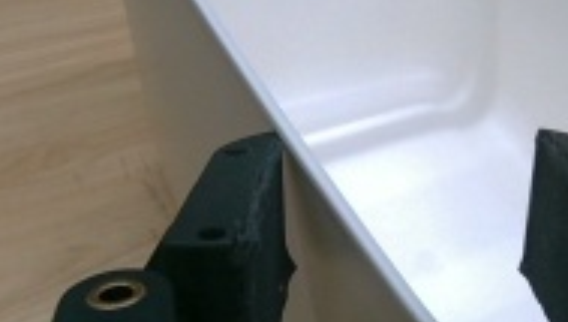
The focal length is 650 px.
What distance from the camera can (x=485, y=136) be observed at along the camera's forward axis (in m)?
0.317

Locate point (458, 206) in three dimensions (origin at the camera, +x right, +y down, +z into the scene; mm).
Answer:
(79, 20, 287)

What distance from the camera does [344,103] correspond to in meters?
0.329

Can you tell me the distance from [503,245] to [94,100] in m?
0.212

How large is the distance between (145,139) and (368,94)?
0.111 metres

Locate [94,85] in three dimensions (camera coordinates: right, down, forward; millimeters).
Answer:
(-95, -38, 353)

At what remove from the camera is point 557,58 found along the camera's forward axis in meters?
0.288

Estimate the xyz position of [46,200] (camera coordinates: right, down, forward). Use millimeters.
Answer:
(-99, 17, 291)

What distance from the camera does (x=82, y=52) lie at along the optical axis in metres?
0.374

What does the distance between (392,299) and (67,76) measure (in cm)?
30.7

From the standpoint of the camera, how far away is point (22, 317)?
0.248 meters

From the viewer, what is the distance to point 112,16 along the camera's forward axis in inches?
15.85

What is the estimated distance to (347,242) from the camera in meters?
0.093

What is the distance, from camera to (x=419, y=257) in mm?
267

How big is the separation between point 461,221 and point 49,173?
0.601 feet

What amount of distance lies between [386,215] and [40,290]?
14.1cm

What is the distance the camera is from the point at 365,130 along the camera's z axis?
0.320m

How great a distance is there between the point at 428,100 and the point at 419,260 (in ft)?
0.325
